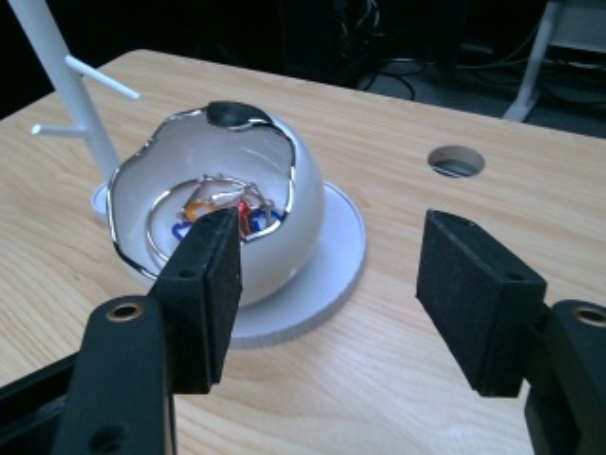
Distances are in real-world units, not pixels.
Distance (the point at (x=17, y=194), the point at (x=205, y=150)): 9.7 inches
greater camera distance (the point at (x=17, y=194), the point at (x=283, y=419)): the point at (x=17, y=194)
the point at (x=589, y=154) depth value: 14.4 inches
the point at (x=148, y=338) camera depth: 2.4 inches
